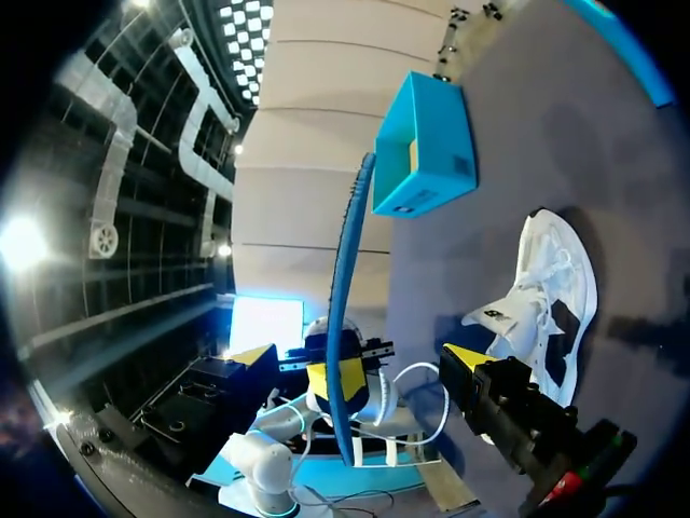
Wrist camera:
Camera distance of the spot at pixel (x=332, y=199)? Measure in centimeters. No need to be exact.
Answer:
182
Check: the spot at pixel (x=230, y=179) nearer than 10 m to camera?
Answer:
yes
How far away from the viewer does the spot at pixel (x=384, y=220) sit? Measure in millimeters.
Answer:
1937
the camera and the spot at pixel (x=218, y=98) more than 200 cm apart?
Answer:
yes
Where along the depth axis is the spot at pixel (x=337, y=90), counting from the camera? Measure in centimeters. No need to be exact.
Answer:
173
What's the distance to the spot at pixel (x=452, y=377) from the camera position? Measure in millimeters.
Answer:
92
